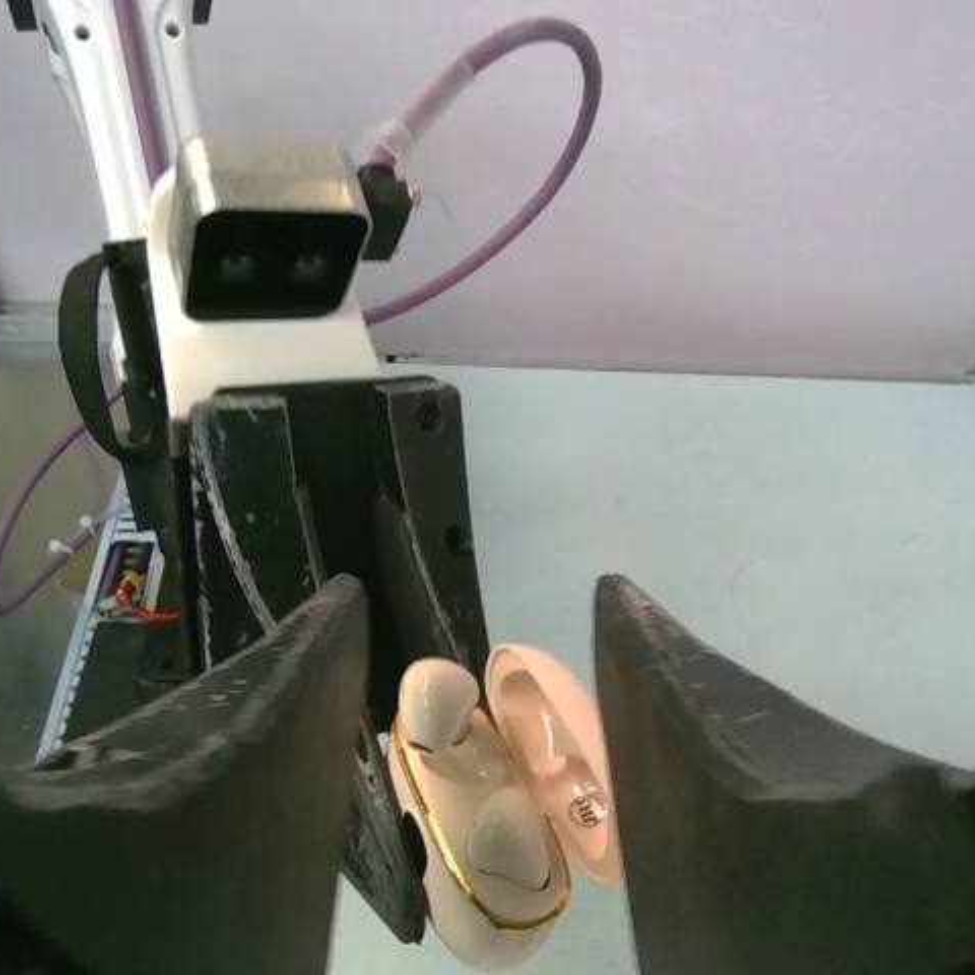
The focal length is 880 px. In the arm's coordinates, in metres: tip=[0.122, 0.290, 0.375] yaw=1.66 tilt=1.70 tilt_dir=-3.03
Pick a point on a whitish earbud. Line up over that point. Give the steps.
Whitish earbud: at (439, 689)
Where the gripper would land: (460, 696)
Error right in the picture ≈ -0.004 m
Error up in the picture ≈ 0.000 m
Picture right, in the arm's axes = (cos(yaw), sin(yaw)) = (cos(1.66), sin(1.66)) = (-0.089, 0.996)
Picture up, in the arm's axes = (-sin(yaw), cos(yaw)) = (-0.996, -0.089)
Move = error right × picture right + error up × picture up = -0.004 × (-0.089, 0.996) + 0.000 × (-0.996, -0.089) = (0.000, -0.004) m
New position = tip + move = (0.122, 0.290) + (0.000, -0.004) = (0.122, 0.286) m
Distance to move = √(0.000² + (-0.004)²) = 0.004 m
Already lined up (within 0.02 m)? 0.004 < 0.02, so yes
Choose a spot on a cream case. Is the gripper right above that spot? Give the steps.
Cream case: at (500, 772)
Where the gripper would land: (460, 696)
Error right in the picture ≈ 0.009 m
Error up in the picture ≈ -0.010 m
Picture right, in the arm's axes = (cos(yaw), sin(yaw)) = (cos(1.66), sin(1.66)) = (-0.089, 0.996)
Picture up, in the arm's axes = (-sin(yaw), cos(yaw)) = (-0.996, -0.089)
Move = error right × picture right + error up × picture up = 0.009 × (-0.089, 0.996) + (-0.010) × (-0.996, -0.089) = (0.009, 0.010) m
New position = tip + move = (0.122, 0.290) + (0.009, 0.010) = (0.131, 0.300) m
Distance to move = √(0.009² + 0.010²) = 0.013 m
Lined up (within 0.02 m)? 0.013 < 0.02, so yes
